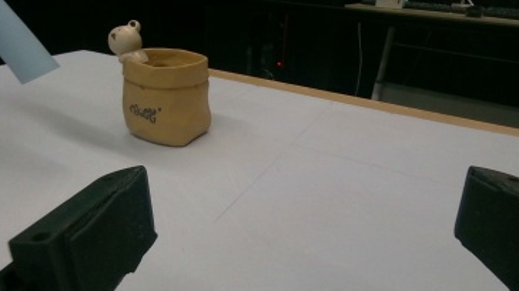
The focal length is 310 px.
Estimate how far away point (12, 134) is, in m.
0.302
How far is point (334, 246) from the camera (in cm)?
19.9
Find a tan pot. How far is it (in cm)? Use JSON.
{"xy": [166, 86], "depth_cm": 26.7}
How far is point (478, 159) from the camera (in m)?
0.308
